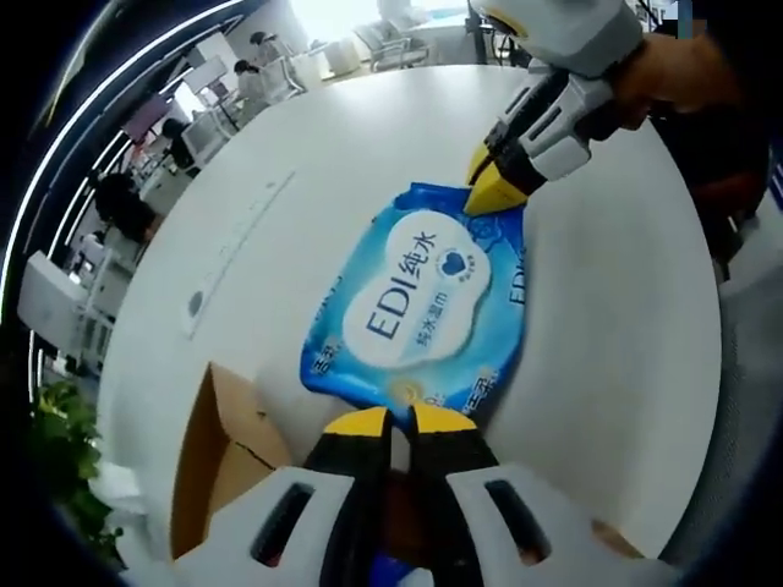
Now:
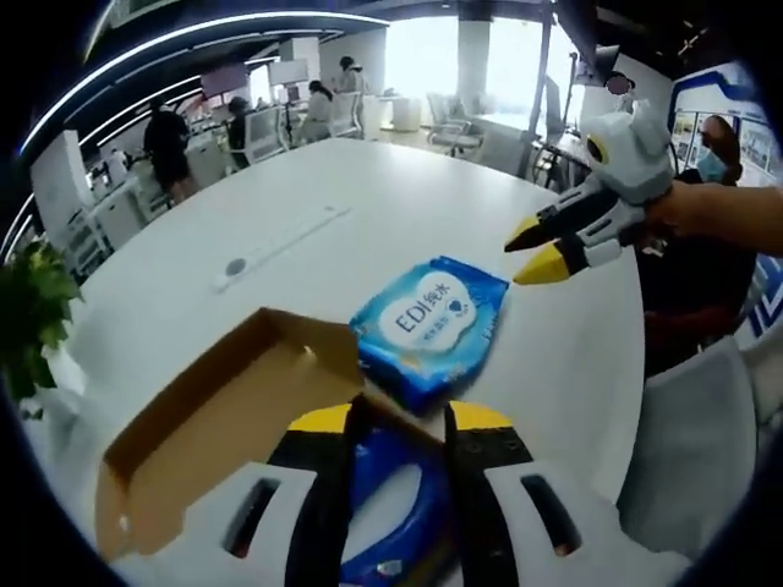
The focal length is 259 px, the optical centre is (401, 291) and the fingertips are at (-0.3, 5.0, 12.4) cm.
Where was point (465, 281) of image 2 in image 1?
[457, 214]
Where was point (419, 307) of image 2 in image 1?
[396, 288]
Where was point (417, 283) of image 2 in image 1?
[385, 244]
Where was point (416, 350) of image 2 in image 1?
[411, 366]
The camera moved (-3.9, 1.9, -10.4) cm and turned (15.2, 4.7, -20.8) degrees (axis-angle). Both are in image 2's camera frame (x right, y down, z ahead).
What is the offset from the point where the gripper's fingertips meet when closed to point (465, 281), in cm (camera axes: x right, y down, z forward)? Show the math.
Same point in image 1: (457, 214)
Lens distortion: too large to triangulate
Depth by eye ≈ 29.0 cm
Right of the camera ≈ 7.4 cm
Down from the camera ≈ -1.1 cm
From the fingertips = (right, down, depth) - fingertips = (7.4, -1.1, 29.0) - (-0.3, 5.0, 12.4) = (7.7, -6.1, 16.6) cm
Between the fingers? no
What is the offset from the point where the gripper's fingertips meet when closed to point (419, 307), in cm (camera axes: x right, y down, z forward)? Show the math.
Same point in image 1: (396, 288)
Lens distortion: small
Corrected for the turn = (396, 288) rotated by (-15.2, -4.7, 20.8) degrees = (363, 351)
Parallax in x = 363 - 419 = -56 px
Pixels from centre = 363 - 401 = -38 px
Depth = (focal length × move right - pixels from centre × move ahead) / parallax = (259 × (-3.9) - (-38) × (-10.4)) / (-56) = (-1010.1 - 395.2) / (-56) = -1405.3 / (-56) = 25.1 cm
Right of the camera = (x - centre x) × depth / focal length = (419 - 401) × 25.1 / 259 = 1.7 cm
Down from the camera = (y - centre y) × depth / focal length = (307 - 291) × 25.1 / 259 = 1.6 cm
From the fingertips = (right, down, depth) - fingertips = (1.7, 1.6, 25.1) - (-0.3, 5.0, 12.4) = (2.0, -3.4, 12.7) cm
Between the fingers? no
